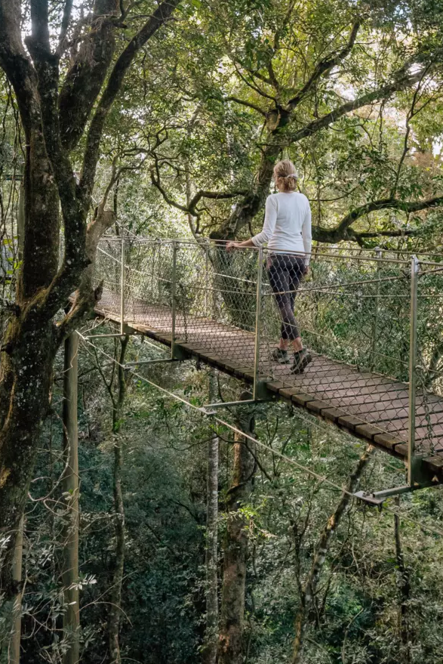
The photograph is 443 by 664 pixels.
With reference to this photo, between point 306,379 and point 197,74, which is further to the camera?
point 197,74

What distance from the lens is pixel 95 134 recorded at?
3671mm

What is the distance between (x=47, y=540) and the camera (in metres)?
6.50

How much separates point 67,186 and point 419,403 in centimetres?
227

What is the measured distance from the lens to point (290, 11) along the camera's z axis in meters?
5.54

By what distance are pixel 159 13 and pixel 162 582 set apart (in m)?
7.69

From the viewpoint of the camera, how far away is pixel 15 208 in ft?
16.6

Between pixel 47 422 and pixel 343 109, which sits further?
pixel 47 422

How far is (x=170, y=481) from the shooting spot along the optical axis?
951 cm

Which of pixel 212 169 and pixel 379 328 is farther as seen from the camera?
pixel 212 169

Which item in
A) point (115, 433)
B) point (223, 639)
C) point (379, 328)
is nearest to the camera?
point (379, 328)

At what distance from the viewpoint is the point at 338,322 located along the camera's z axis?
14.5 feet

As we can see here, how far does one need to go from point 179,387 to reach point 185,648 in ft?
10.8

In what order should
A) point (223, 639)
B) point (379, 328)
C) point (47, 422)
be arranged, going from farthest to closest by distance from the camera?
point (47, 422), point (223, 639), point (379, 328)

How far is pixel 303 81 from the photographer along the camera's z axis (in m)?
6.25

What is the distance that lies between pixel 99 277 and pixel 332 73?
3.51 meters

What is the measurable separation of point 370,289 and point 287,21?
314cm

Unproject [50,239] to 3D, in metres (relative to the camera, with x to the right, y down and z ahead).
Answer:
(-1.12, -0.64, 4.05)

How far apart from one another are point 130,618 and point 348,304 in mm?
5965

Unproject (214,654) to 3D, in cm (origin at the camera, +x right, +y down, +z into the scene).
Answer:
(-3, 374, 791)

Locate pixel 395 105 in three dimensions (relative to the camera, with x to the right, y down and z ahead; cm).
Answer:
(202, -264, 647)

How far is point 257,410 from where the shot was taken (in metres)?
5.17

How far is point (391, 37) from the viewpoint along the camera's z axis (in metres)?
5.41
